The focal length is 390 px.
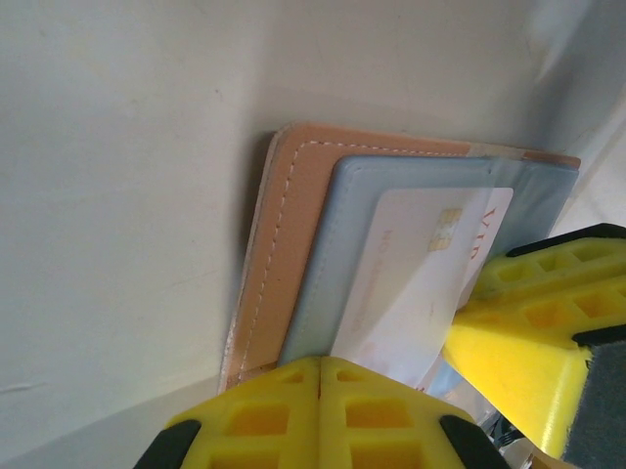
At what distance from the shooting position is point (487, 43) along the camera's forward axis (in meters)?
0.093

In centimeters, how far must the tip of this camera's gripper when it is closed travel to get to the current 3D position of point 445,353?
5.6

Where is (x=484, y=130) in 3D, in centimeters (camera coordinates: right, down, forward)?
(4.9, -3.0, 10.9)

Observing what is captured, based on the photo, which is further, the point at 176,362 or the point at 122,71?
the point at 176,362

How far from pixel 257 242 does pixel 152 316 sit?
0.071 feet

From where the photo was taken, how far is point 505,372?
0.349ft

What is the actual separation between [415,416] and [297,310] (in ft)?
0.098

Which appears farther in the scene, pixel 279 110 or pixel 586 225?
pixel 586 225

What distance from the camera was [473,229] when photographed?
109 millimetres

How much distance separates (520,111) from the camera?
0.119 metres

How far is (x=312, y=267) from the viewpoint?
0.250 feet

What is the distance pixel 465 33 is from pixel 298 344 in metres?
0.079

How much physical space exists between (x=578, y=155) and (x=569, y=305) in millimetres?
102

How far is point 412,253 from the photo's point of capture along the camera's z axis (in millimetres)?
94

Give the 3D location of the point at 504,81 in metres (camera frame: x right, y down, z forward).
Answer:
(0.052, -0.042, 0.105)

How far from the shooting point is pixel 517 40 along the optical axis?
100mm

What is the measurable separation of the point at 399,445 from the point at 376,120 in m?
0.060

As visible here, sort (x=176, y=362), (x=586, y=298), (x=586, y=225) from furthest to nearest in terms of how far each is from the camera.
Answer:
(x=586, y=225) > (x=586, y=298) > (x=176, y=362)

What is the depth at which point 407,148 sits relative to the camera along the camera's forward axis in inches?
3.12

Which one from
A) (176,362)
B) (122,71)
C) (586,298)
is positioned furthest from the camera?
(586,298)

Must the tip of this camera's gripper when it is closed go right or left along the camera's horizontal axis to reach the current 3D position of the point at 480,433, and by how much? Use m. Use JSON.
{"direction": "right", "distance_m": 0.024}

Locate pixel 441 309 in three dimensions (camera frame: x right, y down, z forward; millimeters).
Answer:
(39, 23, 117)

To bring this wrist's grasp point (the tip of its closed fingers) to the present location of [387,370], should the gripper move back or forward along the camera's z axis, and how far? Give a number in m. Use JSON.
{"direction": "forward", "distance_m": 0.024}

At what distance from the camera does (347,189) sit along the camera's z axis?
0.070 m

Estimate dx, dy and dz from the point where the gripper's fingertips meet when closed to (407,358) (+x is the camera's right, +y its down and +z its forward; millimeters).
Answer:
(28, 4, 28)

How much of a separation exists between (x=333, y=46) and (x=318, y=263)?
3.9 cm

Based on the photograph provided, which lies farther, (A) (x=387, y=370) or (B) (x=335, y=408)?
(A) (x=387, y=370)
